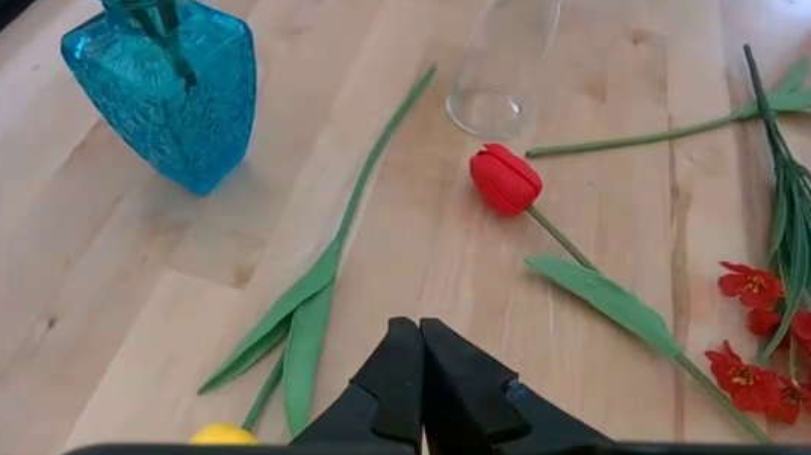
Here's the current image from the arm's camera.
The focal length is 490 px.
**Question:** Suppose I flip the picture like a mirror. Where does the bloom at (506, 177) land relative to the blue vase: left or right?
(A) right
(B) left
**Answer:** (B)

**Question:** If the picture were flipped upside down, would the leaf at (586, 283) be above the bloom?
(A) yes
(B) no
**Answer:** (A)

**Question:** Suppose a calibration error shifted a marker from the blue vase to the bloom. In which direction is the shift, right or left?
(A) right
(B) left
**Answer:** (A)

